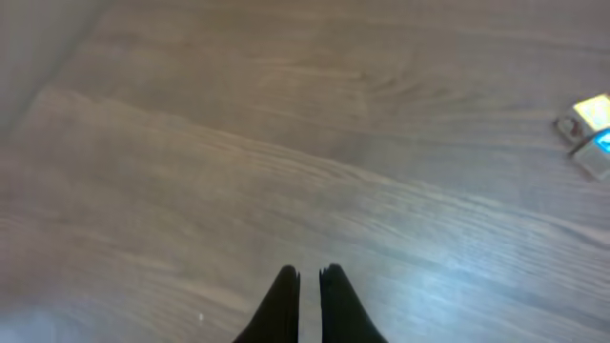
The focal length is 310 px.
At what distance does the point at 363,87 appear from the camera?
369 mm

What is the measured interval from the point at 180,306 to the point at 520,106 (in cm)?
40.4

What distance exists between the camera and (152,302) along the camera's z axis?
30.5 centimetres

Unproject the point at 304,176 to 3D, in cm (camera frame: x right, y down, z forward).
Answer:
(-0.2, 0.5, 33.3)

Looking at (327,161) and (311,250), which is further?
(327,161)

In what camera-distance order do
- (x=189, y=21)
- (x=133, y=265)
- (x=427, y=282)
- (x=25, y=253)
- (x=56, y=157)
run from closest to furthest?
(x=427, y=282) < (x=133, y=265) < (x=25, y=253) < (x=56, y=157) < (x=189, y=21)

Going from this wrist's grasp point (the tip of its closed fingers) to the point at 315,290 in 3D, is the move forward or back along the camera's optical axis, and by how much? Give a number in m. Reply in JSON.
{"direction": "forward", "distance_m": 0.189}

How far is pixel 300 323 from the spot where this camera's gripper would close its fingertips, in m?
0.206

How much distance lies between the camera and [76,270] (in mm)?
334

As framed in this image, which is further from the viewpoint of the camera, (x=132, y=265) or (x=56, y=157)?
(x=56, y=157)

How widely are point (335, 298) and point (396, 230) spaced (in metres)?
0.238

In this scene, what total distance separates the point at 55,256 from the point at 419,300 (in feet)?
1.276

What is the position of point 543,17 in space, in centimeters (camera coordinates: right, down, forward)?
(28.4, -18.5, 36.7)

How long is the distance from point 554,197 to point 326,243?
0.214 m

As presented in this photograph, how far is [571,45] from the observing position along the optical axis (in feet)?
1.131

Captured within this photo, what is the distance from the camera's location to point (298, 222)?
314 millimetres

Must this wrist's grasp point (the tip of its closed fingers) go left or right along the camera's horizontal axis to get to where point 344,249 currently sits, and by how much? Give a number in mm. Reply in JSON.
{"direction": "right", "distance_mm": 37}

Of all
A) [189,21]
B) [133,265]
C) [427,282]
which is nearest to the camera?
[427,282]

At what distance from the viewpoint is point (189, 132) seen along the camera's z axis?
1.263 feet

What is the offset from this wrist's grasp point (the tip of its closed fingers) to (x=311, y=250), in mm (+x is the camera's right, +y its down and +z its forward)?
(6, 42, 205)

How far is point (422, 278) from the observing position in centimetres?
27.3

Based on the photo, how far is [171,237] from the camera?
0.330m

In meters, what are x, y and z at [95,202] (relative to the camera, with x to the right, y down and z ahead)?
(-0.251, 0.036, 0.366)

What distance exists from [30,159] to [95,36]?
8.86 inches

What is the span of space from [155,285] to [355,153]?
24.6cm

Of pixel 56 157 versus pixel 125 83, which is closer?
pixel 56 157

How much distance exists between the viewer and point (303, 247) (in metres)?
0.303
